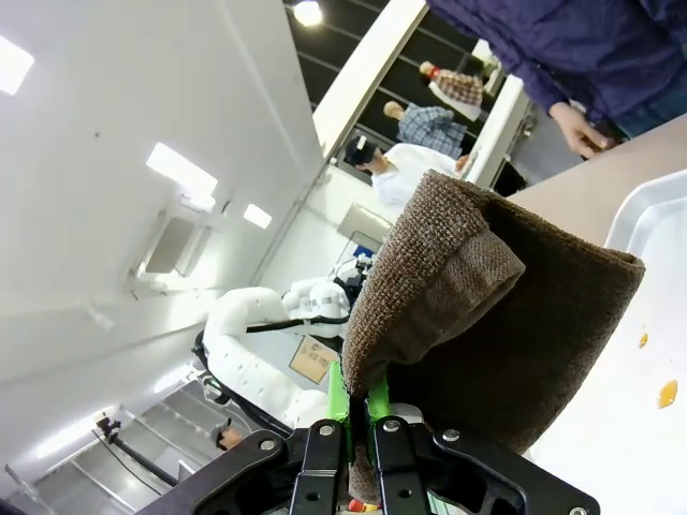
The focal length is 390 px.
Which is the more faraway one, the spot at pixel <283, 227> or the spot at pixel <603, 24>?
The spot at pixel <283, 227> is deeper.

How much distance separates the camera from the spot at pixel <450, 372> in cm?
About 13.2 cm.

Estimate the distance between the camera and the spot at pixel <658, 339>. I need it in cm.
It's roughly 27.2 cm from the lens.

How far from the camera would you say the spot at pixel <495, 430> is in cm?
The spot at pixel <495, 430> sits about 13.1 cm away.

